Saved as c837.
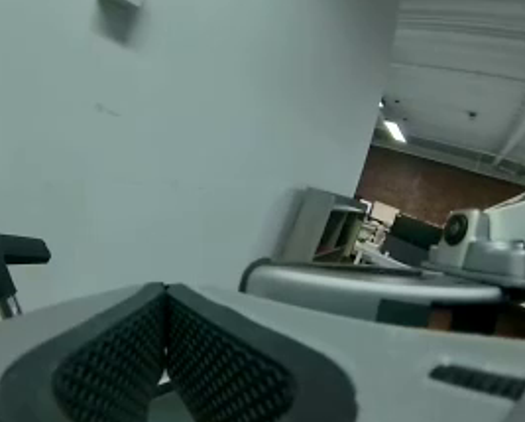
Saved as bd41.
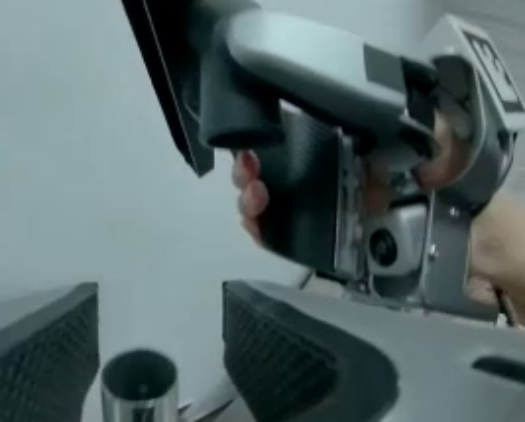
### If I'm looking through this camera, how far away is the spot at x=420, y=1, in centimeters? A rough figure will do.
That's 113 cm.

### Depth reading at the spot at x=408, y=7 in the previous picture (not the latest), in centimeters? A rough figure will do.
Roughly 202 cm.

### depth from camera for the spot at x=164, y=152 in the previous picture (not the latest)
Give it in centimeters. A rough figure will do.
About 70 cm.

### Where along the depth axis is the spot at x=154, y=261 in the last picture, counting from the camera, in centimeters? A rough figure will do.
Estimated at 44 cm.

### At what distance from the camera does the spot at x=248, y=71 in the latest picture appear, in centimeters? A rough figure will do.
It's about 11 cm away.

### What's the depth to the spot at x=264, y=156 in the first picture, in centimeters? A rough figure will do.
The camera is 107 cm from the spot at x=264, y=156 in the first picture.

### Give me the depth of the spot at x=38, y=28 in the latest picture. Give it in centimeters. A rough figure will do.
It's 16 cm away.

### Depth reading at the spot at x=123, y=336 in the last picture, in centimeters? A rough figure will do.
Estimated at 47 cm.

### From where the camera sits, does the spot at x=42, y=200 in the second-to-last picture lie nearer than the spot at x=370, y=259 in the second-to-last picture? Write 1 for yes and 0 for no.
1

